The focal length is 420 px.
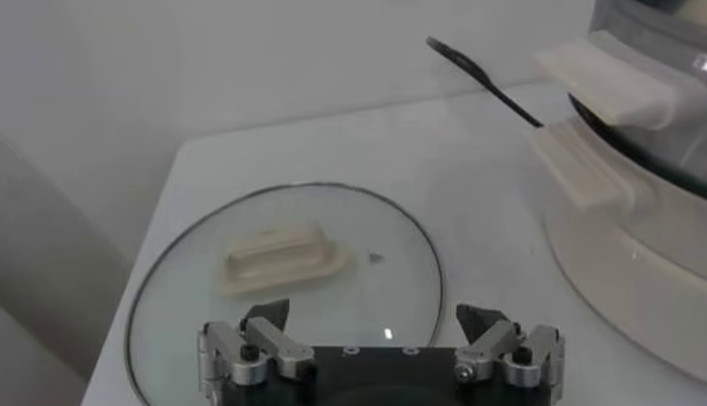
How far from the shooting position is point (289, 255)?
337mm

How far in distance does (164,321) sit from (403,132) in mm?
352

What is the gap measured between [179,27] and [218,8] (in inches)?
2.11

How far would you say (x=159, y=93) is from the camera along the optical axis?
54.3cm

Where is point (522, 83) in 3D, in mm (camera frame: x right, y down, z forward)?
(247, -174, 605)

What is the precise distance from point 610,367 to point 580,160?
5.92 inches

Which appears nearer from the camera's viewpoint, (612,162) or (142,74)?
(612,162)

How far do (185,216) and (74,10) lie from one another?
0.27 metres

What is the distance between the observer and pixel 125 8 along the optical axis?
47.8 cm

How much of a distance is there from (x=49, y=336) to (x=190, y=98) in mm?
600

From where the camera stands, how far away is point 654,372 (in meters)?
0.28

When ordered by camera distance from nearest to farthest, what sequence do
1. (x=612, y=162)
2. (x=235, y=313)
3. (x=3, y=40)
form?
(x=612, y=162), (x=235, y=313), (x=3, y=40)

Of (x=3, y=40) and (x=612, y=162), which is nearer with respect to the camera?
(x=612, y=162)

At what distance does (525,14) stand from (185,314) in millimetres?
535

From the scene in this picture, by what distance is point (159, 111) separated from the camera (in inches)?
21.92

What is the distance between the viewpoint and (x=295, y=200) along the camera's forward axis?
0.45 metres

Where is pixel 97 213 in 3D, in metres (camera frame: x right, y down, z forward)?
(-0.399, 0.016, 0.638)

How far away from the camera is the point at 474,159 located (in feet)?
1.58

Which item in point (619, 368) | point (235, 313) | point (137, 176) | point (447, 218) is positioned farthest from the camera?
point (137, 176)

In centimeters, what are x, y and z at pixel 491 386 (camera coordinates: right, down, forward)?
(4.9, 6.6, 14.6)

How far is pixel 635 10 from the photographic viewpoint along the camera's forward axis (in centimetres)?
21.5

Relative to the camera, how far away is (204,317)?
0.35m

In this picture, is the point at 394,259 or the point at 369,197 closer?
the point at 394,259
